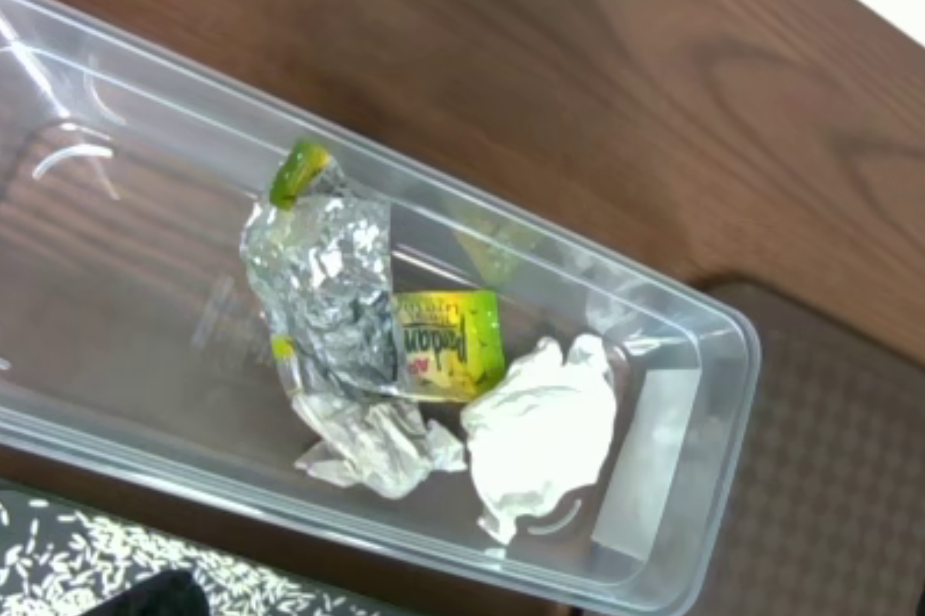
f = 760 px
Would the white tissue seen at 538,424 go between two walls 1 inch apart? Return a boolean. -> false
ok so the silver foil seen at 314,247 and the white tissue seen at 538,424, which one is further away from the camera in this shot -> the white tissue
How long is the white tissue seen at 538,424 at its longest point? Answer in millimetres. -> roughly 89 millimetres
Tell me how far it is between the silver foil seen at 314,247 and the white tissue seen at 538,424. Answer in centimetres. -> roughly 13.3 centimetres
